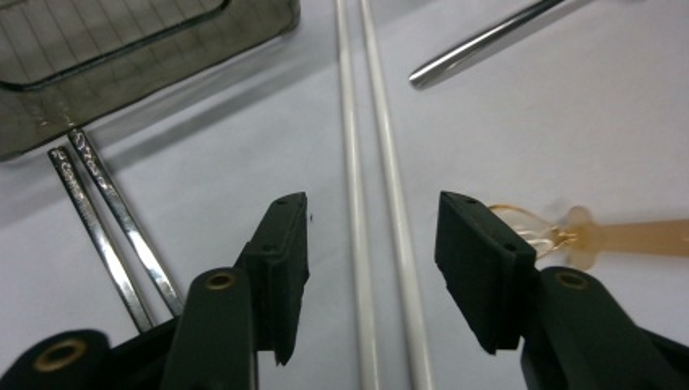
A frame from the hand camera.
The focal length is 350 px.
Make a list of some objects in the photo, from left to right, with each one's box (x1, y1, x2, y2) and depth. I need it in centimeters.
- wire mesh basket: [0, 0, 299, 159], 15.7 cm
- silver metal rod: [49, 146, 153, 333], 14.7 cm
- silver metal rod: [68, 128, 184, 317], 14.9 cm
- white plastic chopstick: [336, 0, 380, 390], 14.8 cm
- white plastic chopstick: [361, 0, 434, 390], 14.6 cm
- silver metal rod: [410, 0, 564, 88], 17.4 cm
- beige plastic whisk: [491, 205, 689, 270], 15.2 cm

